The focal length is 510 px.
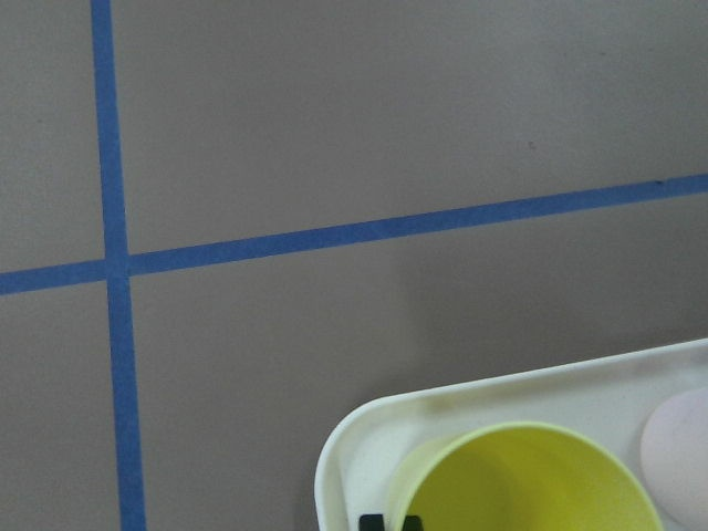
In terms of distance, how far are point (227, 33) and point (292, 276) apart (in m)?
0.132

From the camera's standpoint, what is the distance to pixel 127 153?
0.245m

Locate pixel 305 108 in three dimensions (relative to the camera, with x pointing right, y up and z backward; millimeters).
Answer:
(-24, 79, -256)

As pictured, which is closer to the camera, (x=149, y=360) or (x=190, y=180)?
(x=149, y=360)

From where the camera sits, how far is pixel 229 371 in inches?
8.79

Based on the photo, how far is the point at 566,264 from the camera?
244 mm

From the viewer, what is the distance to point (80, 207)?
9.33 inches

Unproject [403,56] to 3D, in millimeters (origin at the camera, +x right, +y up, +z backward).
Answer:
(25, 109, -266)

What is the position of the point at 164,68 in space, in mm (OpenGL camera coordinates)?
(-95, 100, -257)

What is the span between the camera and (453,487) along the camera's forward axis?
0.216 m

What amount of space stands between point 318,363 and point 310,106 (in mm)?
126

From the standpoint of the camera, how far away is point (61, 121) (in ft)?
0.809

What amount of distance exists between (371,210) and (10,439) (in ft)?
0.599

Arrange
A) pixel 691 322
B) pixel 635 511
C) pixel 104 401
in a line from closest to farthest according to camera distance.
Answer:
pixel 635 511 < pixel 104 401 < pixel 691 322

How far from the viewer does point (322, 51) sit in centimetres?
26.4

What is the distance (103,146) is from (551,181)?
8.56 inches

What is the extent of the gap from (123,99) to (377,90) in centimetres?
12.5

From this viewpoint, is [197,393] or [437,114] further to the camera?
[437,114]

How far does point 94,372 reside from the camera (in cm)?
22.0

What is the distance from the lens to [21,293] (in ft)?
0.741

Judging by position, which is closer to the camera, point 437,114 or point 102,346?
point 102,346

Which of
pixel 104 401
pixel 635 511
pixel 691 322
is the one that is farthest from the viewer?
pixel 691 322

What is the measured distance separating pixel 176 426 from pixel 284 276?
0.258 ft
